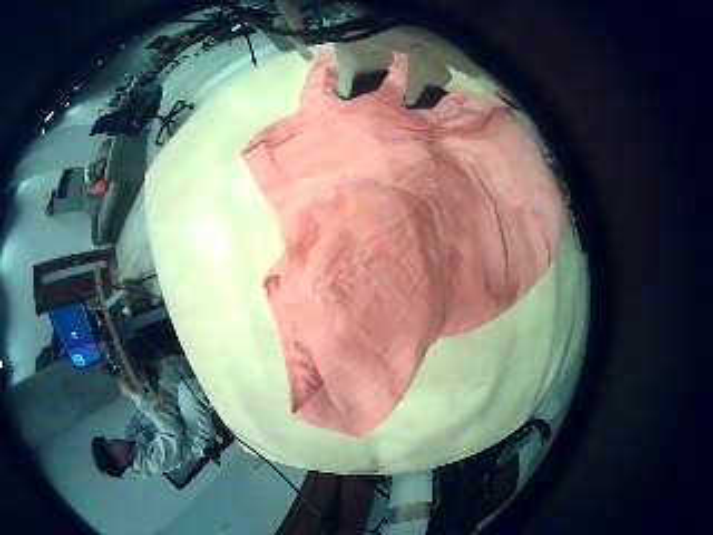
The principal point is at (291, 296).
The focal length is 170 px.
Prompt: distance from camera to the spot at (x=241, y=188)?
Response: I'd estimate 167 millimeters.

Prompt: distance from camera to the spot at (x=150, y=373)?
Response: I'd estimate 1215 millimeters.

Prompt: distance from camera to the spot at (x=261, y=368)?
Response: I'd estimate 221 millimeters.

Prompt: distance from camera to the spot at (x=208, y=433)?
Response: I'd estimate 781 millimeters.

